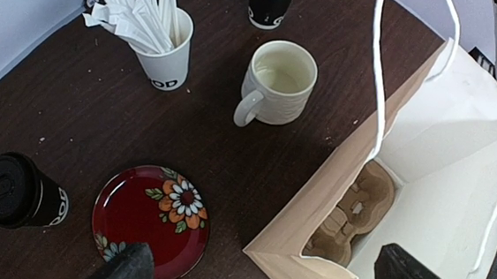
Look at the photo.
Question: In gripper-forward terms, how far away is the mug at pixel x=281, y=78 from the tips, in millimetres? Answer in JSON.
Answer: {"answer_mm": 383}

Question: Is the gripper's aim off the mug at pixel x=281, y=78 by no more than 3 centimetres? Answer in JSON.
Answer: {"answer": false}

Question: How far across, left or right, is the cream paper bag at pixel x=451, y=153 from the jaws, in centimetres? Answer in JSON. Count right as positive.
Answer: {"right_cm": 20.0}

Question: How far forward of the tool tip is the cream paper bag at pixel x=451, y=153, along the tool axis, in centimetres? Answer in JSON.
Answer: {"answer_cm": 16.9}

